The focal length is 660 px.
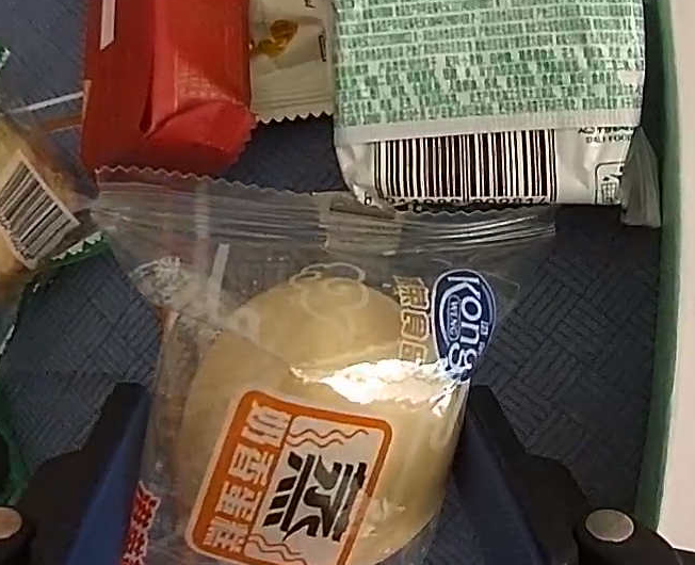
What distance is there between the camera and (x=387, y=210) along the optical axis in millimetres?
117

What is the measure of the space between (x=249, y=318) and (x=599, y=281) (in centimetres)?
7.3

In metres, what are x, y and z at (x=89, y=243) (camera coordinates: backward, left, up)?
(-0.152, 0.063, 0.009)

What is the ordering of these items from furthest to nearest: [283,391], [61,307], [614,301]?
1. [61,307]
2. [614,301]
3. [283,391]

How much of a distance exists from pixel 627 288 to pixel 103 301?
12.4cm

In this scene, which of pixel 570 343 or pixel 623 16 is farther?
pixel 570 343

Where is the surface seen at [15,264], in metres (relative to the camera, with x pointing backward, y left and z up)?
(-0.147, 0.081, 0.003)

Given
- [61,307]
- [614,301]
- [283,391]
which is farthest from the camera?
[61,307]

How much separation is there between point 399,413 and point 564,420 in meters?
0.046

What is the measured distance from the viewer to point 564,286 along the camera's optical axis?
0.432 ft

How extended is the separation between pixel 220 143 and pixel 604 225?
0.081 meters

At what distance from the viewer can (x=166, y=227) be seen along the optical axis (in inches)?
4.38

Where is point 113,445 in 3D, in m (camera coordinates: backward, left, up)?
(-0.095, 0.036, -0.026)

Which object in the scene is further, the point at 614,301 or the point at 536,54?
the point at 614,301

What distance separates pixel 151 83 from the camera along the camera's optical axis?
121 mm

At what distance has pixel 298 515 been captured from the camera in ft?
0.325

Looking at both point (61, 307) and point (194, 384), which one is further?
point (61, 307)

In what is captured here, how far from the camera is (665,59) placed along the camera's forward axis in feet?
0.339

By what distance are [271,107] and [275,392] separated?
7.0 cm

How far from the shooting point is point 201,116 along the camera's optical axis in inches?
4.85

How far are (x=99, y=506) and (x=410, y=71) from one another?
3.39 inches

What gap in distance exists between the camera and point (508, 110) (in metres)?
0.108

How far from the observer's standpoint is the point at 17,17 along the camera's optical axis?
17.9 centimetres
